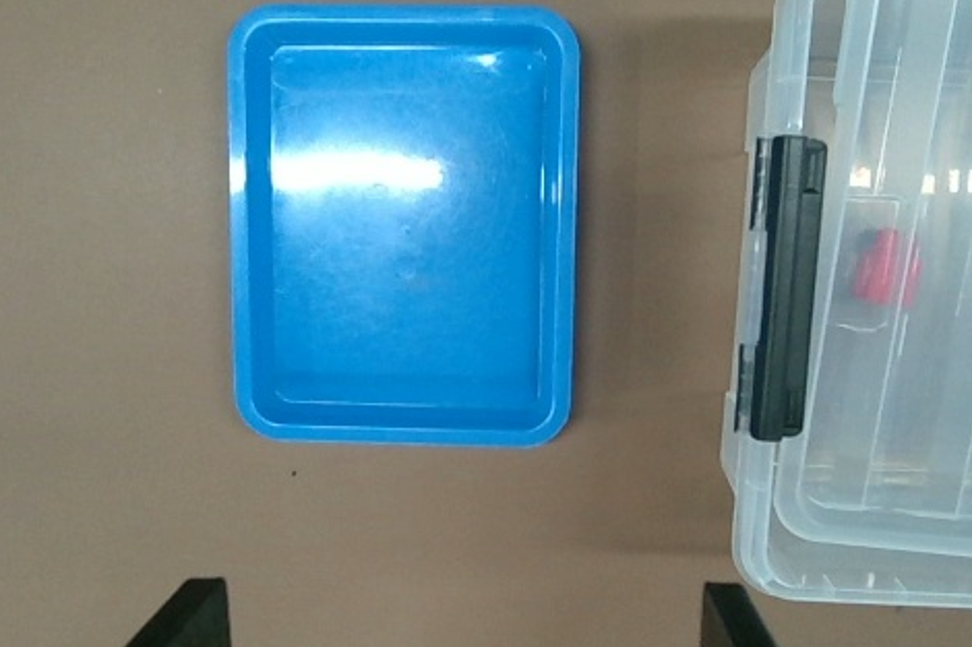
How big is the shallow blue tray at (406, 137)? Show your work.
Physical size ≈ 32.9 cm
Edge pixels: (397, 441), (405, 7)
Apparent size = √((405 - 397)² + (441 - 7)²) = 434 px
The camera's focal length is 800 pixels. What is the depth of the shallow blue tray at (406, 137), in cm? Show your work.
Depth = focal length · physical size / apparent size = 800 · 32.9 / 434 = 60.6 cm
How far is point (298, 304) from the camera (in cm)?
64.7
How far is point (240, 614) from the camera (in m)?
0.685
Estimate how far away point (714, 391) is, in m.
0.648
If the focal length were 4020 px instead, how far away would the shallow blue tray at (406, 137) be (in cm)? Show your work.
Depth = focal length · physical size / apparent size = 4020 · 32.9 / 434 = 304.7 cm
